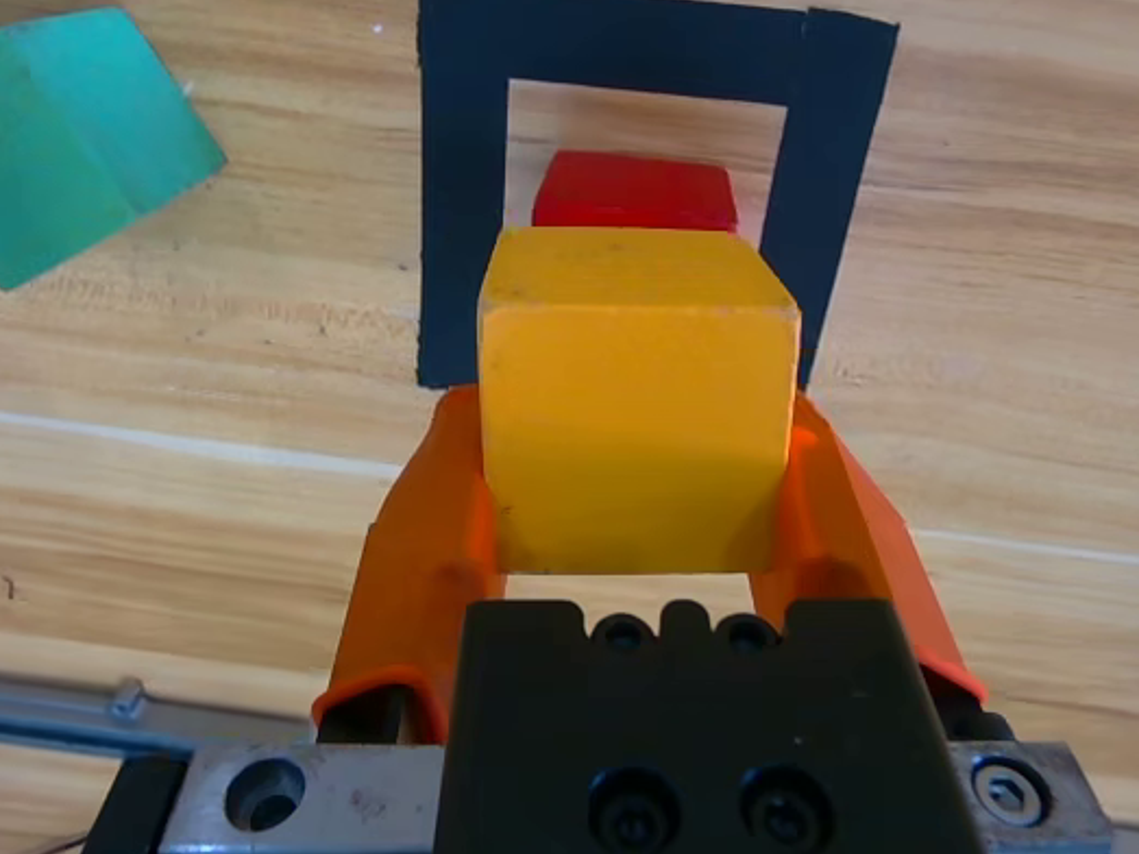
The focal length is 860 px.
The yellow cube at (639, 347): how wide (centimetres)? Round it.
4 cm

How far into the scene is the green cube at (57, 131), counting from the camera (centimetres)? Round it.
16 cm

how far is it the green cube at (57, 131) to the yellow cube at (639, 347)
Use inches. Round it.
5 in

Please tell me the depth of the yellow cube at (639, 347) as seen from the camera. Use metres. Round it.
0.11 m

